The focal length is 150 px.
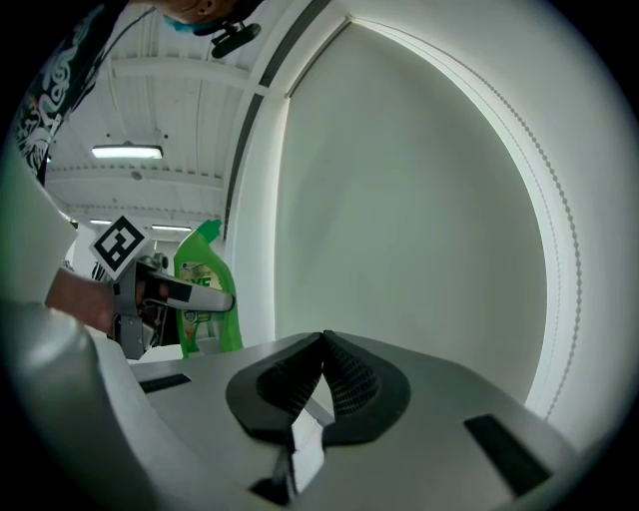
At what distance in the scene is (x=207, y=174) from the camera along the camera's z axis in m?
2.186

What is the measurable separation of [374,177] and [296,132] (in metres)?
0.672

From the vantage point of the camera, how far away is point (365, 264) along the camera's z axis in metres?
0.272

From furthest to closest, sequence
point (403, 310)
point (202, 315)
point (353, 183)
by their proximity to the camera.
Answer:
point (353, 183)
point (403, 310)
point (202, 315)

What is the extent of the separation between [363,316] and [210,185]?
330.2cm

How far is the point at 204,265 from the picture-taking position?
7.14 inches

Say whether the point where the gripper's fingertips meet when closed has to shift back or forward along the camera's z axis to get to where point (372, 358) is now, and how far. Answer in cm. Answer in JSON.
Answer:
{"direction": "back", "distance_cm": 4.0}

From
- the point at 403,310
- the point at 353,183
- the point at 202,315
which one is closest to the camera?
the point at 202,315

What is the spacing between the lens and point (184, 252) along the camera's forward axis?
0.582ft

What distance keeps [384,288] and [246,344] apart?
0.698 m

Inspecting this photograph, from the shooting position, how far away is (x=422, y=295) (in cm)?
18.6

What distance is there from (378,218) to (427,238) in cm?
9.3

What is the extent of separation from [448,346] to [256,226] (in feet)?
2.601

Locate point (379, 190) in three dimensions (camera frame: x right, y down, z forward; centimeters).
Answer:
(10.8, -12.2, 25.2)

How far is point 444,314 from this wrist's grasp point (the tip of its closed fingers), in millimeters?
179

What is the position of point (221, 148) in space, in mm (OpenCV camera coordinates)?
(-1524, -1669, 1767)

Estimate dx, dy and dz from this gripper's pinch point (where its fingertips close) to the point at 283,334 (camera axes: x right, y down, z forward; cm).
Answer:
(-14.9, 27.1, 47.1)

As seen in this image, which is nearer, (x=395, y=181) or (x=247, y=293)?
(x=395, y=181)

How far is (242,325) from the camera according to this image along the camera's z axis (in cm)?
62.4

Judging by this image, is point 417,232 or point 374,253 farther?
point 374,253

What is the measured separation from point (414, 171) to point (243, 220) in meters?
0.723

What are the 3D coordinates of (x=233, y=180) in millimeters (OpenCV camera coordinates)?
(-1534, -1349, 2264)

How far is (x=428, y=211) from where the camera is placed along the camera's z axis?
0.184 m

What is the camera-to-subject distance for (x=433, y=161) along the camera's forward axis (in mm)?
171

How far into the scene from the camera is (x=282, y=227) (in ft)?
2.119

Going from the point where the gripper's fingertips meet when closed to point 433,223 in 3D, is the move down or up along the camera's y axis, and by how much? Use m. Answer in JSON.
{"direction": "up", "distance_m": 0.100}

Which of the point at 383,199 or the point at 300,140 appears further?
the point at 300,140
